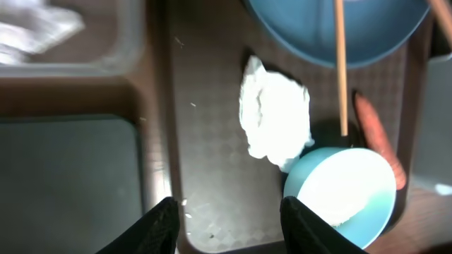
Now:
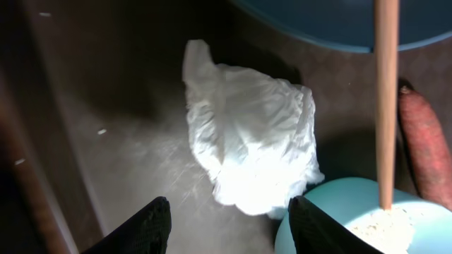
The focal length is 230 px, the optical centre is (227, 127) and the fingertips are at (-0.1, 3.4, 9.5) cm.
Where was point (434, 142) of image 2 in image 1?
[375, 127]
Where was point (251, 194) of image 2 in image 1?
[275, 148]
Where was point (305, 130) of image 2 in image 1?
[304, 109]
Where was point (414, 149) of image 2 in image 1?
[365, 130]
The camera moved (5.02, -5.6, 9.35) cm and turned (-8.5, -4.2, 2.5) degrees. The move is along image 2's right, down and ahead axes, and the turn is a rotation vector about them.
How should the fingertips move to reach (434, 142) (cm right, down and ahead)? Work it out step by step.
In image 1: (375, 127)
Lens distortion: small
Corrected for the turn = (375, 127) rotated by (8.5, 4.2, -2.5) degrees = (401, 84)
Shift in y = 84 − 142 = -58 px
Pixels from centre = 84 − 127 = -43 px
Depth = (focal length × move down − pixels from centre × move ahead) / shift = (230 × (-5.6) − (-43) × 9.35) / (-58) = (-1288 − (-402.05)) / (-58) = -885.95 / (-58) = 15.3 cm
Right of the camera = (x − centre x) × depth / focal length = (434 − 227) × 15.3 / 230 = 13.8 cm
Down from the camera = (y − centre y) × depth / focal length = (142 − 127) × 15.3 / 230 = 1.0 cm
Offset = (right, down, depth) − fingertips = (13.8, 1.0, 15.3) − (-0.1, 3.4, 9.5) = (13.9, -2.4, 5.8) cm
Between the fingers? no
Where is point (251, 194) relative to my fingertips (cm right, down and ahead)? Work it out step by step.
In image 1: (275, 148)
Lens distortion: small
Corrected for the turn = (275, 148) rotated by (8.5, 4.2, -2.5) degrees = (293, 111)
Shift in y = 111 − 194 = -83 px
Pixels from centre = 111 − 127 = -16 px
Depth = (focal length × move down − pixels from centre × move ahead) / shift = (230 × (-5.6) − (-16) × 9.35) / (-83) = (-1288 − (-149.6)) / (-83) = -1138.4 / (-83) = 13.7 cm
Right of the camera = (x − centre x) × depth / focal length = (251 − 227) × 13.7 / 230 = 1.4 cm
Down from the camera = (y − centre y) × depth / focal length = (194 − 127) × 13.7 / 230 = 4.0 cm
Offset = (right, down, depth) − fingertips = (1.4, 4.0, 13.7) − (-0.1, 3.4, 9.5) = (1.5, 0.6, 4.2) cm
Between the fingers? no
